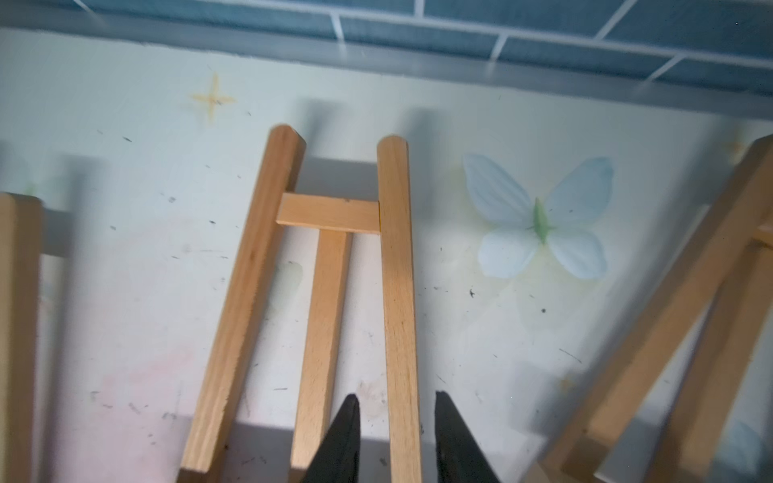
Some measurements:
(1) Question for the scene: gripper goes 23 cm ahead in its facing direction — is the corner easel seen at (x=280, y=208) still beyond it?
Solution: no
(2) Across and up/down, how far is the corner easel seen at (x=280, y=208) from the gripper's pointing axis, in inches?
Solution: 2.7 in to the left; 1.4 in up
